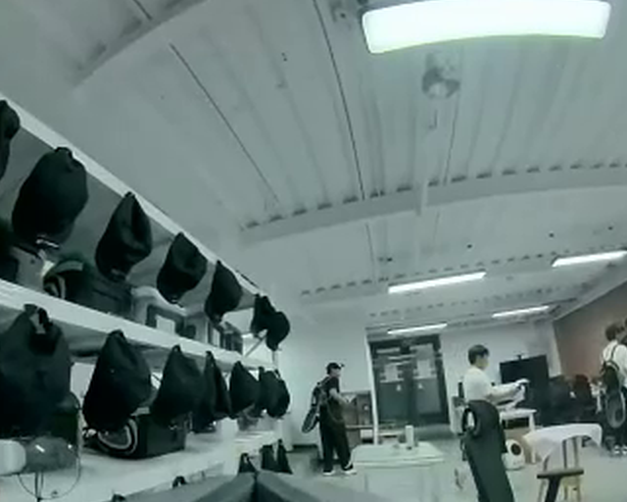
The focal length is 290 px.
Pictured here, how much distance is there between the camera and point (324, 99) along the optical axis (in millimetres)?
1819

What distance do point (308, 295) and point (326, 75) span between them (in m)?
3.181

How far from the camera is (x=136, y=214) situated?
0.755m

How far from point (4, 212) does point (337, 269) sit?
11.577 ft

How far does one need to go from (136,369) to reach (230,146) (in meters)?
1.787

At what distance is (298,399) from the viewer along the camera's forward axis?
4264mm

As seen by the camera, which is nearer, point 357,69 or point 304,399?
point 357,69

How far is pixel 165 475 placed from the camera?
606mm

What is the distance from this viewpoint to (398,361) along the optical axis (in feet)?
14.850

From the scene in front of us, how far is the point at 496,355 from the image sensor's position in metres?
4.354

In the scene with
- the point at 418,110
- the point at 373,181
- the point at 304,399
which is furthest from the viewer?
the point at 304,399

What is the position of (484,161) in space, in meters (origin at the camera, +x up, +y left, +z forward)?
(0.763, -1.390, 2.382)

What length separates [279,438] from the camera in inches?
57.54

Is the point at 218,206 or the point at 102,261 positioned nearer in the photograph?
the point at 102,261

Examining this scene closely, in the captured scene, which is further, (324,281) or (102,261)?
(324,281)

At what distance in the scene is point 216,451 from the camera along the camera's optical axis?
893 mm

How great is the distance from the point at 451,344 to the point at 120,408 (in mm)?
5004

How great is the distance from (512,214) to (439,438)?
3.568 m

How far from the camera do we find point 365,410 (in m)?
4.133

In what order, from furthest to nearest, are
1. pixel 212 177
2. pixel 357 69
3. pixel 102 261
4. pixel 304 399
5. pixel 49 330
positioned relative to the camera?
pixel 304 399
pixel 212 177
pixel 357 69
pixel 102 261
pixel 49 330

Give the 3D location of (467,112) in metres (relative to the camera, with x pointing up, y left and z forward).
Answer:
(0.955, -1.040, 1.965)

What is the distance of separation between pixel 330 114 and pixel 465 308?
3.868 m

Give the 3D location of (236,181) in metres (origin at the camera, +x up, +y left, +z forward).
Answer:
(0.566, 0.593, 2.333)
